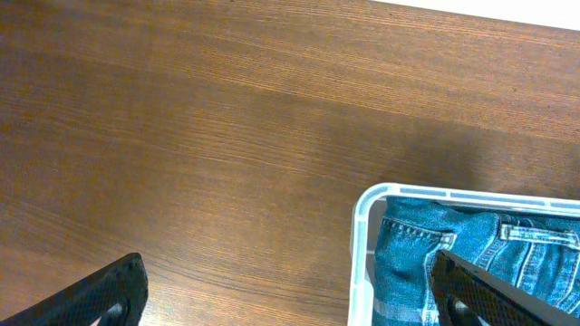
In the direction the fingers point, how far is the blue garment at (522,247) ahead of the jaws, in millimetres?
approximately 132 millimeters
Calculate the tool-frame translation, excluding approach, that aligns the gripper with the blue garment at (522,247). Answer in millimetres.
right: 209 millimeters; down: 111 millimeters
